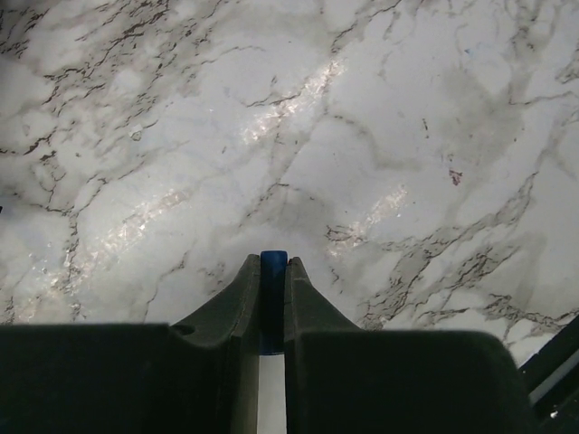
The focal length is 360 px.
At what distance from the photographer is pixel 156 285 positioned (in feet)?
0.520

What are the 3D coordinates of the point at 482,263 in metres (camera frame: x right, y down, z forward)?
(0.101, 0.022, 0.186)

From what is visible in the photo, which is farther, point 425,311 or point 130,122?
point 425,311

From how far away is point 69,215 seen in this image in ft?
0.496

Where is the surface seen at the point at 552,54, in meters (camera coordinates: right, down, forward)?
(0.139, -0.089, 0.187)

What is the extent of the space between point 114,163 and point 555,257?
23.0cm

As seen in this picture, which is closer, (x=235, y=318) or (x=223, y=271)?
(x=235, y=318)

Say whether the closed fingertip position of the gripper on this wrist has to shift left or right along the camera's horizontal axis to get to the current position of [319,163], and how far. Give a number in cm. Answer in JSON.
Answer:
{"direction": "right", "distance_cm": 2.0}

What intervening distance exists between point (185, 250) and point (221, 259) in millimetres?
16

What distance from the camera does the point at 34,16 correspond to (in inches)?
5.74

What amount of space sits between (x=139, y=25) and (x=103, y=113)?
0.041 meters

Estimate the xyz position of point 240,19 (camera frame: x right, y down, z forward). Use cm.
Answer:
(-2.4, -9.2, 16.0)

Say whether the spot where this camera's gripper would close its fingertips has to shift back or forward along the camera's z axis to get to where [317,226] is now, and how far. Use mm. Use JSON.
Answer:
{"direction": "forward", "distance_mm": 21}

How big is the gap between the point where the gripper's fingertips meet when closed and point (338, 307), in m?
0.045

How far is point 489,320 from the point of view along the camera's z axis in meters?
0.188

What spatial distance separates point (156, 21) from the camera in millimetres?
154

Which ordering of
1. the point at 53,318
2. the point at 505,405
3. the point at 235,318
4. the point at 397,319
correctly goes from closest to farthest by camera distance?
1. the point at 505,405
2. the point at 235,318
3. the point at 53,318
4. the point at 397,319

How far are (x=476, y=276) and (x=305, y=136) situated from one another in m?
0.115

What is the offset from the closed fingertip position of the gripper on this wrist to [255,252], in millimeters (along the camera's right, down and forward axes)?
(-11, -4, 16)

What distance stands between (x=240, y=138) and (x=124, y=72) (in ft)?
0.186

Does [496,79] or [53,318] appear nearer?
[53,318]

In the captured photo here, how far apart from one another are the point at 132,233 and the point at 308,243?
0.079 metres

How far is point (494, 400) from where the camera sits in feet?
0.097

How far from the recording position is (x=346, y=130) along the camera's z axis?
0.170 metres

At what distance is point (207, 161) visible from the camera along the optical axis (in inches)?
6.30

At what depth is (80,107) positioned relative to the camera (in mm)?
150

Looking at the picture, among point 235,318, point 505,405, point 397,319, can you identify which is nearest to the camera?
point 505,405
